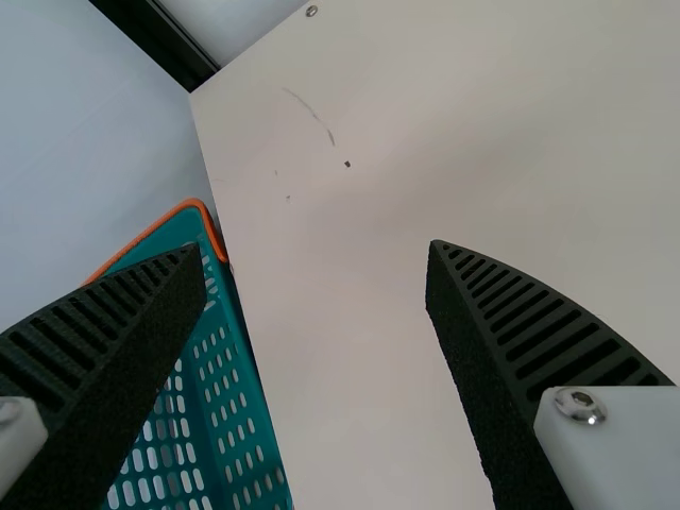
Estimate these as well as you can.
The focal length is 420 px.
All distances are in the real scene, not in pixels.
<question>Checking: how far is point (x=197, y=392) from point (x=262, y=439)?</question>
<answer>~0.095 meters.</answer>
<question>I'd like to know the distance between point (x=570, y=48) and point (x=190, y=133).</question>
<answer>~0.472 meters.</answer>
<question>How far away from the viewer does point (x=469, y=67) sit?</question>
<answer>~0.319 meters.</answer>
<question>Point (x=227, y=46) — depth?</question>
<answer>~0.494 meters.</answer>
